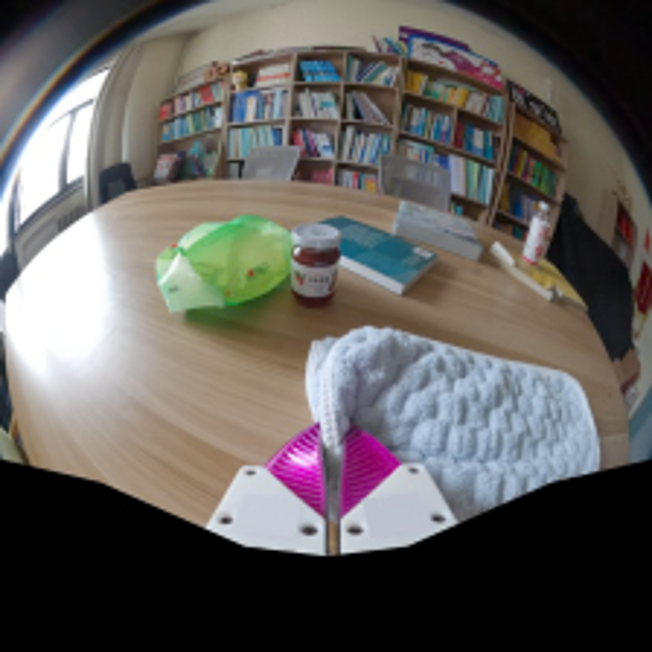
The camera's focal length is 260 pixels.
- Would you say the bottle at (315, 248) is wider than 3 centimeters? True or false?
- true
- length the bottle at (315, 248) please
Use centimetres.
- In the real world, the longest dimension of the bottle at (315, 248) is about 9.5 centimeters.
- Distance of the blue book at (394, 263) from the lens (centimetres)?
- From the lens, the blue book at (394, 263) is about 39.7 centimeters away.
